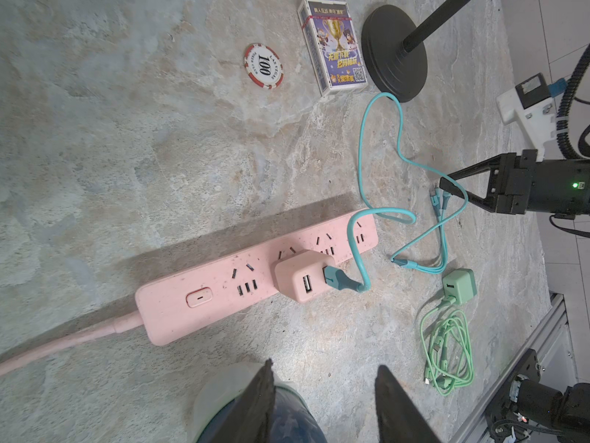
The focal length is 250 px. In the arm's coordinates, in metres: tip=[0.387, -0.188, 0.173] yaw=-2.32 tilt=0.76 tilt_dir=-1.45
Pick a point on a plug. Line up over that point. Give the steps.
Plug: at (300, 278)
Going straight down, the gripper lands at: (244, 312)
Gap right in the image: about 0.027 m
Gap up in the image: about 0.028 m
Image right, in the arm's axes = (cos(yaw), sin(yaw)) = (cos(-2.32), sin(-2.32)) = (-0.681, -0.732)
Image up, in the arm's axes = (-sin(yaw), cos(yaw)) = (0.732, -0.681)
Move = gap right * image right + gap up * image up = 0.027 * (-0.681, -0.732) + 0.028 * (0.732, -0.681) = (0.002, -0.039) m
New position = tip + move = (0.387, -0.188) + (0.002, -0.039) = (0.389, -0.227) m
Length of the move = sqrt(0.002^2 + (-0.039)^2) = 0.039 m
Lined up already (within 0.02 m)? 0.039 >= 0.02, so no
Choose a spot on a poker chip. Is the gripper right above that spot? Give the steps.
Poker chip: at (263, 65)
Going straight down, the gripper lands at: (244, 312)
Gap right in the image: about 0.017 m
Gap up in the image: about 0.218 m
Image right, in the arm's axes = (cos(yaw), sin(yaw)) = (cos(-2.32), sin(-2.32)) = (-0.681, -0.732)
Image up, in the arm's axes = (-sin(yaw), cos(yaw)) = (0.732, -0.681)
Move = gap right * image right + gap up * image up = 0.017 * (-0.681, -0.732) + 0.218 * (0.732, -0.681) = (0.148, -0.161) m
New position = tip + move = (0.387, -0.188) + (0.148, -0.161) = (0.535, -0.349) m
Length of the move = sqrt(0.148^2 + (-0.161)^2) = 0.219 m
Lined up (within 0.02 m)? 0.219 >= 0.02, so no
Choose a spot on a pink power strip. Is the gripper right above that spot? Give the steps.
Pink power strip: at (196, 296)
Going straight down, the gripper lands at: (244, 312)
Gap right in the image: about -0.035 m
Gap up in the image: about 0.015 m
Image right, in the arm's axes = (cos(yaw), sin(yaw)) = (cos(-2.32), sin(-2.32)) = (-0.681, -0.732)
Image up, in the arm's axes = (-sin(yaw), cos(yaw)) = (0.732, -0.681)
Move = gap right * image right + gap up * image up = -0.035 * (-0.681, -0.732) + 0.015 * (0.732, -0.681) = (0.035, 0.015) m
New position = tip + move = (0.387, -0.188) + (0.035, 0.015) = (0.422, -0.173) m
Length of the move = sqrt(0.035^2 + 0.015^2) = 0.038 m
Lined up (within 0.02 m)? 0.038 >= 0.02, so no
